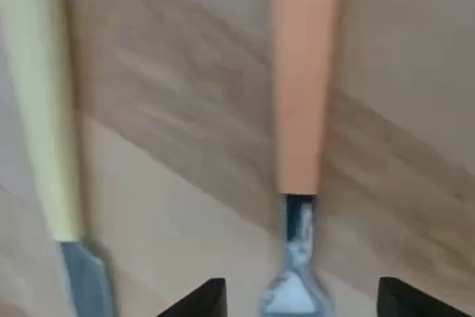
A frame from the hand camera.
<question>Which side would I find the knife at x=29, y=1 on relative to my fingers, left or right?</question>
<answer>left</answer>
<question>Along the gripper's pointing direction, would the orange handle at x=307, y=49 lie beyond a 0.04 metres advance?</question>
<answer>no</answer>
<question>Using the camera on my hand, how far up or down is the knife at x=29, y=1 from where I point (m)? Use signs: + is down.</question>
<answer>-0.07</answer>
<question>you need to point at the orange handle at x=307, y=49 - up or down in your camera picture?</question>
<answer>up</answer>
